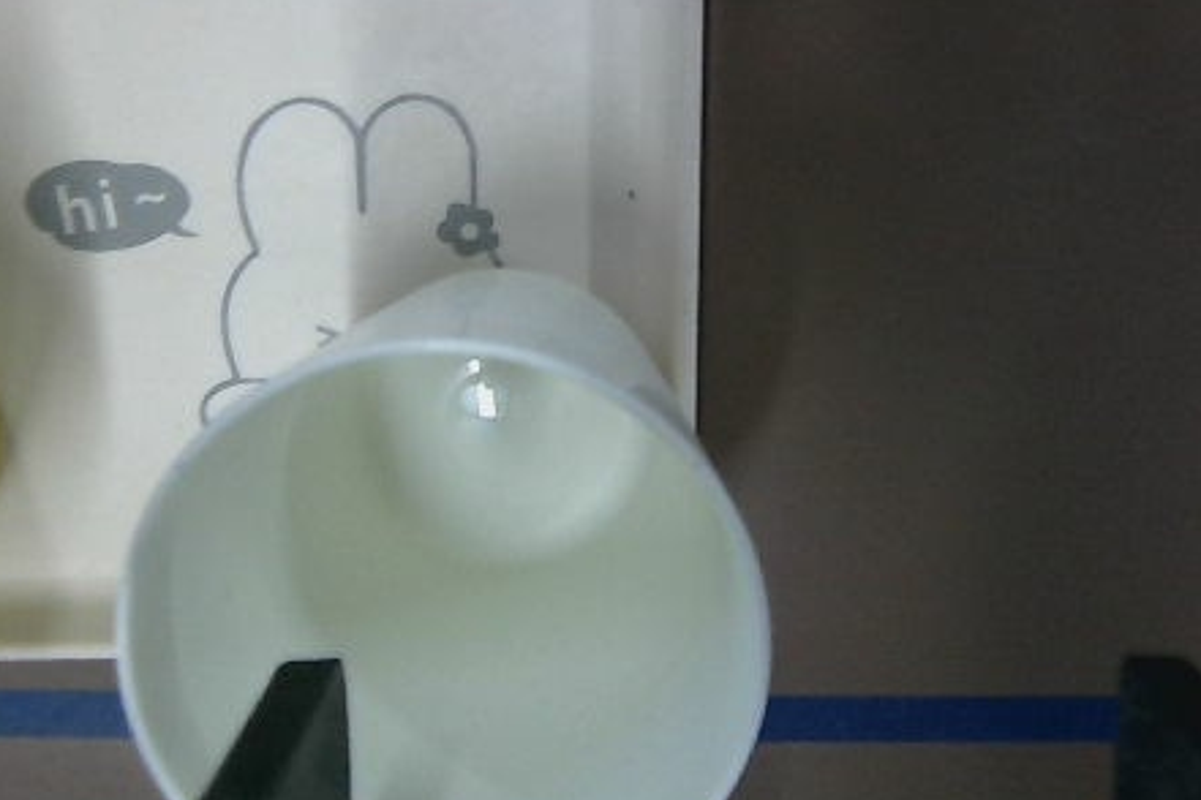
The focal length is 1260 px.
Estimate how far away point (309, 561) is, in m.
0.202
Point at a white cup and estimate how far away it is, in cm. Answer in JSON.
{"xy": [472, 504], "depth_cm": 23.5}
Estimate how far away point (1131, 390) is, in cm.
23.6
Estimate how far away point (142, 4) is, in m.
0.216
